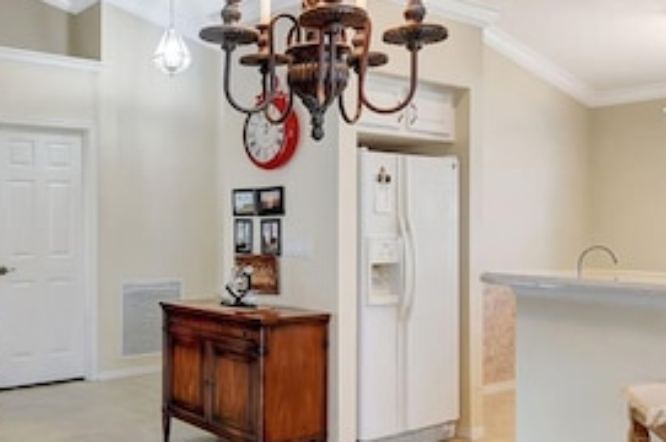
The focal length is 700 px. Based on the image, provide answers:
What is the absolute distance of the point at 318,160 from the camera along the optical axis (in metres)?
3.94

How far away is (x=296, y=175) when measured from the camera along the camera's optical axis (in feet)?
13.3

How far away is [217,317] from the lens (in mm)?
3695

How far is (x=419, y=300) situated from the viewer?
429 cm

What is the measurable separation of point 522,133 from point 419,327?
254cm

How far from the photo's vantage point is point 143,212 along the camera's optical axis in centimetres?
586

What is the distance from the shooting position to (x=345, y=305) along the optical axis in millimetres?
3893

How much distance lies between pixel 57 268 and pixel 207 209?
155 centimetres

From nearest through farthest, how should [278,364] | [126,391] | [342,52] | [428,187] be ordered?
[342,52]
[278,364]
[428,187]
[126,391]

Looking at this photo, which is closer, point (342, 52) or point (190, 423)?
point (342, 52)

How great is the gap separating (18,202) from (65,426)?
1.87 metres

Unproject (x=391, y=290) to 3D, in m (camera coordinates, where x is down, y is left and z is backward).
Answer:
(0.40, -0.29, -4.16)

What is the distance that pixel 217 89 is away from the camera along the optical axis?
6.27m

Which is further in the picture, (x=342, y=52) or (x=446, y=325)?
(x=446, y=325)

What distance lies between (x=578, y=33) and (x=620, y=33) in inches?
10.2

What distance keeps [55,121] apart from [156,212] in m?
1.21

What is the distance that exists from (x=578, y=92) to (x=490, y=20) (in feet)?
7.58

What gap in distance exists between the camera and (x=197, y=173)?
6.26 m

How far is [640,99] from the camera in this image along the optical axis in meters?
6.82

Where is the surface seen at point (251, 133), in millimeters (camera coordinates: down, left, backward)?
(-534, 516, -4274)

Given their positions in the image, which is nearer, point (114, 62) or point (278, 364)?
point (278, 364)

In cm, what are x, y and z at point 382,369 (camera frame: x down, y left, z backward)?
(84, -24, -410)

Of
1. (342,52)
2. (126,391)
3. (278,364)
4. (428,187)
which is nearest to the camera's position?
(342,52)
